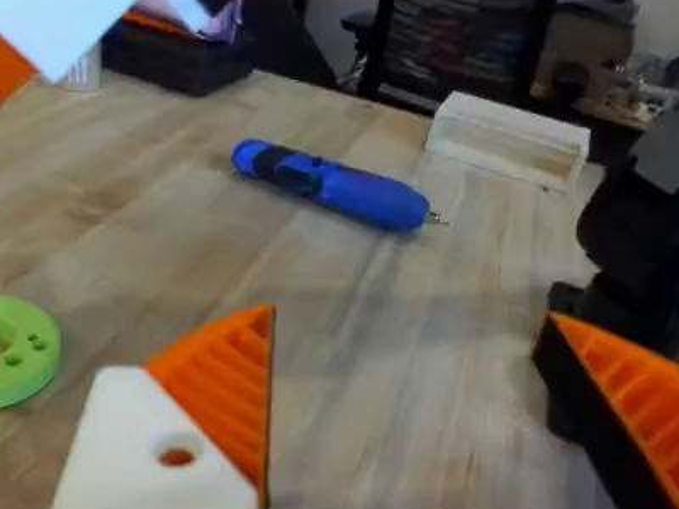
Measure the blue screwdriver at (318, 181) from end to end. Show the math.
True span ≈ 22.4 cm
Opposite edges: (233, 153), (438, 221)
Apparent span = √((438 - 233)² + (221 - 153)²) = 216 px
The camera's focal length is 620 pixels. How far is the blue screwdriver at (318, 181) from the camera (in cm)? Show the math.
Depth = focal length × true span / apparent span = 620 × 22.4 / 216 = 64.3 cm
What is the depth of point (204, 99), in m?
0.830
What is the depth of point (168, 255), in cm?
51.4
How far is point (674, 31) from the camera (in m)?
1.899
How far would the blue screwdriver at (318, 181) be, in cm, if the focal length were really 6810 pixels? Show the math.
Depth = focal length × true span / apparent span = 6810 × 22.4 / 216 = 706.2 cm
